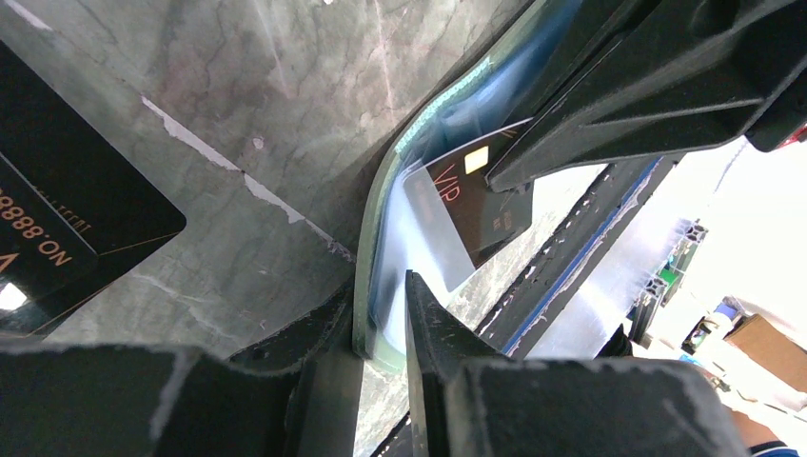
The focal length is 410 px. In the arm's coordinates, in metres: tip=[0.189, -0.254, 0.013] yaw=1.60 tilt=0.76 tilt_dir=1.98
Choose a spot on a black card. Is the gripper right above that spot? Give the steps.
Black card: pixel (66, 219)
Spot straight below the gripper: (385, 279)
Error right in the picture ≈ -0.074 m
Error up in the picture ≈ 0.060 m
Picture right, in the arm's axes = (cos(yaw), sin(yaw)) = (cos(1.60), sin(1.60)) = (-0.029, 1.000)
Picture up, in the arm's axes = (-sin(yaw), cos(yaw)) = (-1.000, -0.029)
Move = error right · picture right + error up · picture up = -0.074 · (-0.029, 1.000) + 0.060 · (-1.000, -0.029) = (-0.058, -0.076) m
Target = tip + move = (0.189, -0.254) + (-0.058, -0.076) = (0.131, -0.330) m
Length of the move = √((-0.058)² + (-0.076)²) = 0.096 m
Lined up (within 0.02 m)? 0.096 ≥ 0.02, so no
